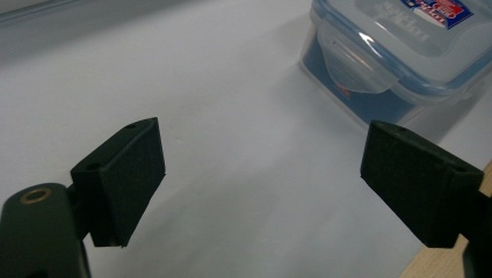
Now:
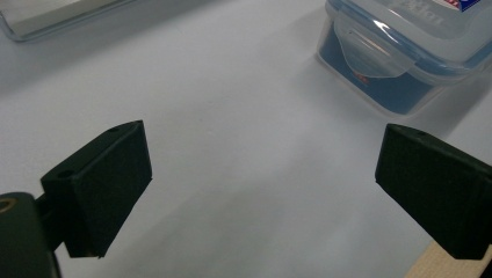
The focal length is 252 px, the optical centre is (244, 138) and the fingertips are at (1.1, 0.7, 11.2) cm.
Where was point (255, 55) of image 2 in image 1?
[236, 58]
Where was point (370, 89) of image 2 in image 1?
[352, 103]
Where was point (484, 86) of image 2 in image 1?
[465, 108]
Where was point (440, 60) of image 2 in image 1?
[423, 79]
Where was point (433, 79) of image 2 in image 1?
[415, 98]
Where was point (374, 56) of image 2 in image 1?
[357, 69]
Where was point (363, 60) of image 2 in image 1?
[346, 73]
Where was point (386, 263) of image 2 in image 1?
out of view
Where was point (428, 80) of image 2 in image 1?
[410, 99]
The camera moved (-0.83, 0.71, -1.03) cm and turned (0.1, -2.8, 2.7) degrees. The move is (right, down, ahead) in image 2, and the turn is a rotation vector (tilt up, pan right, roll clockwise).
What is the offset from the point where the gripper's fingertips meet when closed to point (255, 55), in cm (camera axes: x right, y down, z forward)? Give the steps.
Match in image 1: (236, 58)
Lens distortion: small, but the parallax is too slight for a reliable depth
Depth by eye ≈ 18.9 cm
Right of the camera = (x − centre x) × depth ÷ focal length = (255 − 244) × 18.9 ÷ 252 = 0.8 cm
Down from the camera = (y − centre y) × depth ÷ focal length = (55 − 138) × 18.9 ÷ 252 = -6.2 cm
From the fingertips = (right, down, depth) − fingertips = (0.8, -6.2, 18.9) − (1.1, 0.7, 11.2) = (-0.3, -6.9, 7.7) cm
Would the fingertips close on that exact spot? no
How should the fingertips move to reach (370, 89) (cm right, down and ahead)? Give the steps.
Match in image 1: (352, 103)
Lens distortion: small
Corrected for the turn = (352, 103) rotated by (-0.1, 2.8, -2.7) degrees = (365, 97)
Parallax in y = 97 − 89 = 8 px, too small to triangulate
Depth by eye ≈ 16.7 cm
Right of the camera = (x − centre x) × depth ÷ focal length = (370 − 244) × 16.7 ÷ 252 = 8.3 cm
Down from the camera = (y − centre y) × depth ÷ focal length = (89 − 138) × 16.7 ÷ 252 = -3.2 cm
From the fingertips = (right, down, depth) − fingertips = (8.3, -3.2, 16.7) − (1.1, 0.7, 11.2) = (7.2, -3.9, 5.5) cm
Would the fingertips close on that exact spot? no
